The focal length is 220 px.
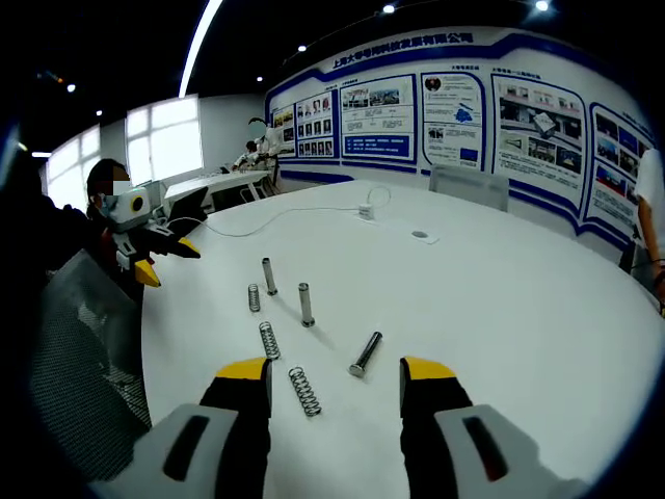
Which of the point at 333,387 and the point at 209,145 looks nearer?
the point at 333,387

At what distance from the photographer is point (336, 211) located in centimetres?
68.0

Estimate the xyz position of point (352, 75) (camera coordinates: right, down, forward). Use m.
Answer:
(0.215, -2.359, 2.119)

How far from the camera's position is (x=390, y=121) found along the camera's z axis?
209.5cm

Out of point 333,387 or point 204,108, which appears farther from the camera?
point 204,108

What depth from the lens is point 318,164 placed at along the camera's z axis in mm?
3334

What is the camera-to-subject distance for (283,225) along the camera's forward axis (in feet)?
1.934

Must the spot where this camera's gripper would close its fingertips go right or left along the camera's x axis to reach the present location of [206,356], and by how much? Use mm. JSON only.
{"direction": "left", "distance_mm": 160}

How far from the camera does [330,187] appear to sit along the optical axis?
1.031m

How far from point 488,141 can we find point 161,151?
515.8 centimetres

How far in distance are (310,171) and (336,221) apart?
10.848ft

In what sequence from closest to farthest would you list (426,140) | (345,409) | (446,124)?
(345,409), (446,124), (426,140)

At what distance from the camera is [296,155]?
3.665 meters

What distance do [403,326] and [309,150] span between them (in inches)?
144.26

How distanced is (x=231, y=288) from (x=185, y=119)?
15.776 feet

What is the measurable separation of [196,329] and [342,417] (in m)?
0.222

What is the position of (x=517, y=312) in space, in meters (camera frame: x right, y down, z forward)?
(0.283, 0.086, 0.246)

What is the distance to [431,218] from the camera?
617mm

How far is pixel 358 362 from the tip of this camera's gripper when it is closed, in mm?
85

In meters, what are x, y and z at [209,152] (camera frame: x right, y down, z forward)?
(-2.622, -2.164, 3.603)

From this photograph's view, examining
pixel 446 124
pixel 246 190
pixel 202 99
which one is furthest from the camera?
pixel 202 99

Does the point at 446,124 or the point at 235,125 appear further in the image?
the point at 235,125

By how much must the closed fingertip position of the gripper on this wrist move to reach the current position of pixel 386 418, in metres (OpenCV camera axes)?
(0.040, 0.082, 0.028)

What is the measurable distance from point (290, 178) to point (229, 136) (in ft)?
5.624

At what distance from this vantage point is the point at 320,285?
0.339m

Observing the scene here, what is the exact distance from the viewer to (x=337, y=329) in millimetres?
257

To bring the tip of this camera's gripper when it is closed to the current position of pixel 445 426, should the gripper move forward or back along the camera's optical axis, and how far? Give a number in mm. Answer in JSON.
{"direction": "back", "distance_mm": 81}
